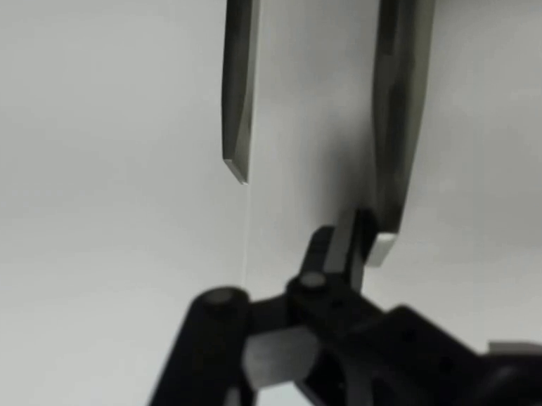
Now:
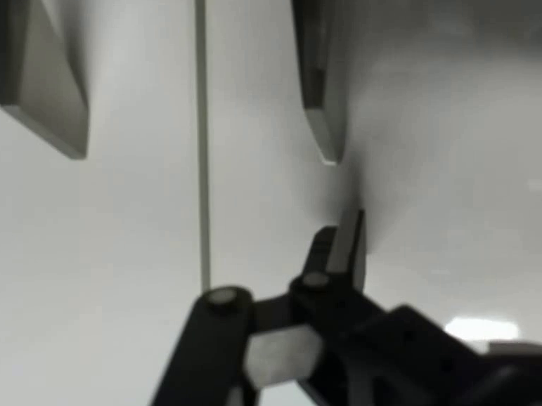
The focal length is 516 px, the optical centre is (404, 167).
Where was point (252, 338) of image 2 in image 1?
on the gripper
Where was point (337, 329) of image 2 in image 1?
on the gripper
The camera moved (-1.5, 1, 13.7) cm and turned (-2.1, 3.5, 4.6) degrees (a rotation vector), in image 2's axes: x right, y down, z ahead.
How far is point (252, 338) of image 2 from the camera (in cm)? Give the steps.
Match in image 1: it moves with the camera, so can't triangulate
Estimated depth: about 10.3 cm
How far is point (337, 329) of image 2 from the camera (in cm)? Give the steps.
Match in image 1: it moves with the camera, so can't triangulate
Estimated depth: about 10.0 cm
